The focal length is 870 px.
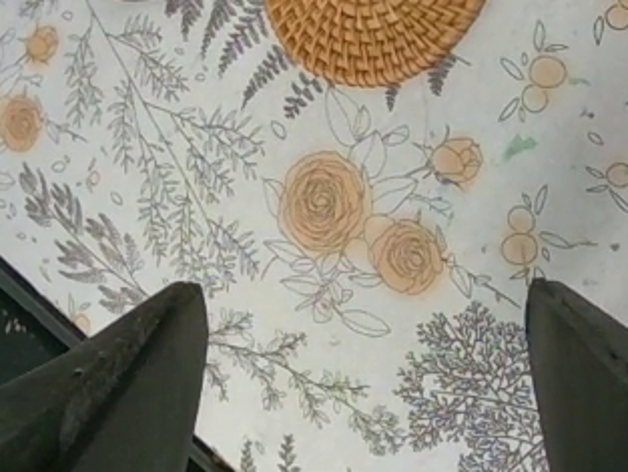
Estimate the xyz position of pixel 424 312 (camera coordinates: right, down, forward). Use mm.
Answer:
(40, 27, 314)

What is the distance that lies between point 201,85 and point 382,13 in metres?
0.091

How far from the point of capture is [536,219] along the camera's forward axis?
11.50 inches

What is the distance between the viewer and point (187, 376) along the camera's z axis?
0.136 metres

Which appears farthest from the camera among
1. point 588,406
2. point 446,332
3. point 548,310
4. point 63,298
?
point 63,298

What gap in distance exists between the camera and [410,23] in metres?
0.309

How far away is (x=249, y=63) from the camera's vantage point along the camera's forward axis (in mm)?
354

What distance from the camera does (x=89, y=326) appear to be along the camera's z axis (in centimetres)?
40.1

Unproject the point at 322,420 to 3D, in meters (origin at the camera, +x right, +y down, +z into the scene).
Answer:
(0.004, 0.070, 0.337)

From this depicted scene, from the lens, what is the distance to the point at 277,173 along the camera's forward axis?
0.347 m

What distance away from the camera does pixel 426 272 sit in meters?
0.313

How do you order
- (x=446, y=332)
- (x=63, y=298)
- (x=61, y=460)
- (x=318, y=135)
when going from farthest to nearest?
(x=63, y=298) → (x=318, y=135) → (x=446, y=332) → (x=61, y=460)

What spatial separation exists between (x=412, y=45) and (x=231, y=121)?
0.087 m

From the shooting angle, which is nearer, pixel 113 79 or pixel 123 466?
pixel 123 466

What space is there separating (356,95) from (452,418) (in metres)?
0.124

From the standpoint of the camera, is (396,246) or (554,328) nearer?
(554,328)

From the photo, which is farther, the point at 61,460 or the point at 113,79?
the point at 113,79

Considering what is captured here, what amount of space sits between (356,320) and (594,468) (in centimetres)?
22.6

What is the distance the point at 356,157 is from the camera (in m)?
0.328

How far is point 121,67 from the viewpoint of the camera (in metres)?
0.391

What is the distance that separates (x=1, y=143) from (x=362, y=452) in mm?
236

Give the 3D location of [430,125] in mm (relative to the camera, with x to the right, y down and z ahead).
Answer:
(43, -40, 312)
